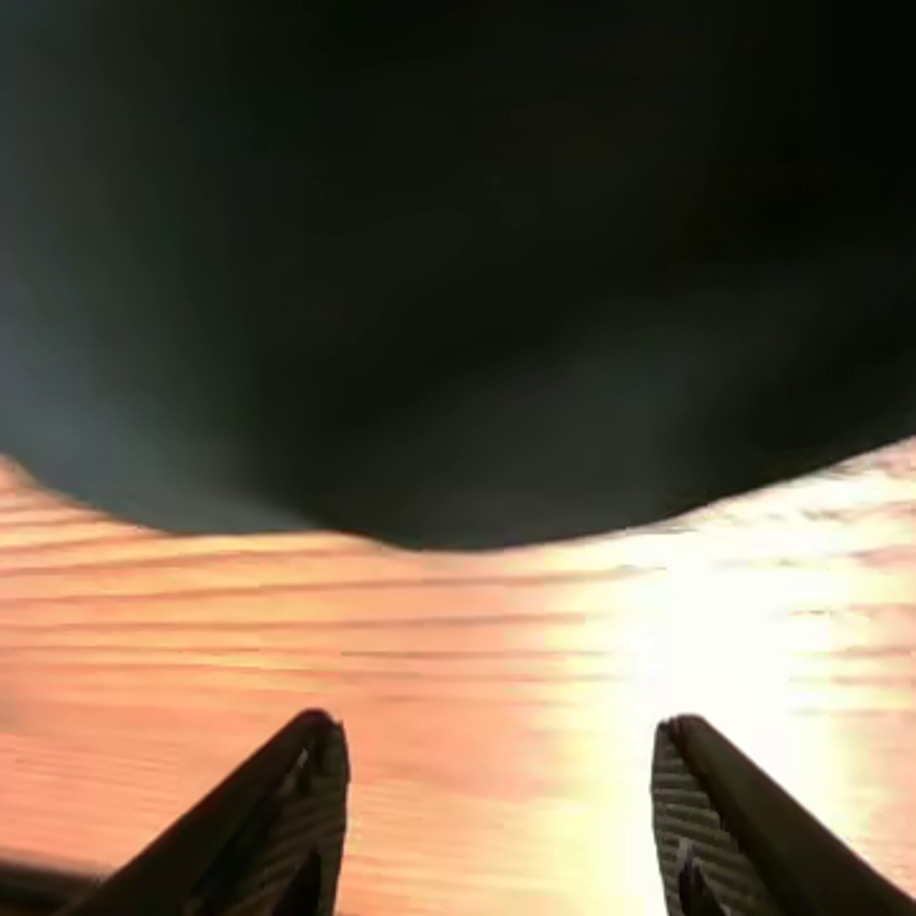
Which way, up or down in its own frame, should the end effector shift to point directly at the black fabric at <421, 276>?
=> up
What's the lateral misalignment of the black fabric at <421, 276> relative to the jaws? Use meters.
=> left by 0.011 m
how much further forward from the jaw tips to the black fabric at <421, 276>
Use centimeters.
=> approximately 4.3 cm
